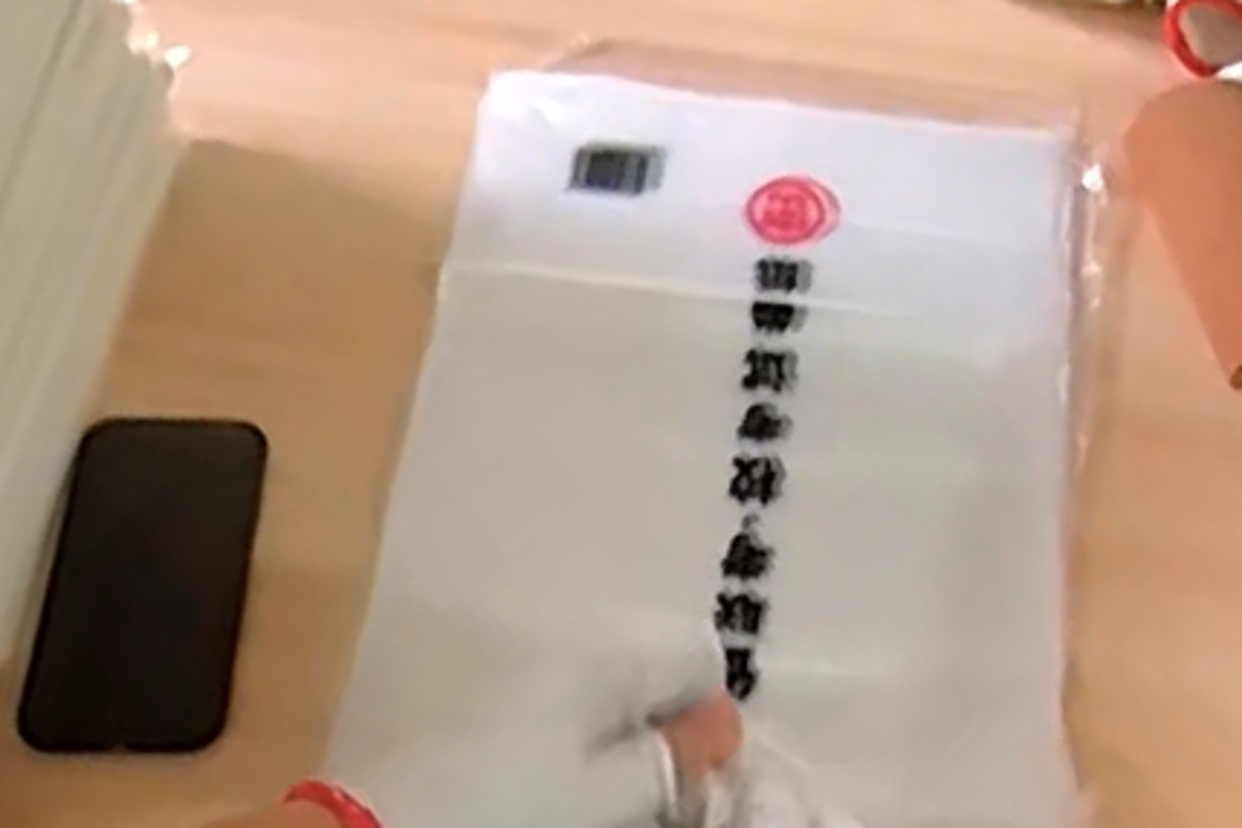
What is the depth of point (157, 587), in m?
0.654
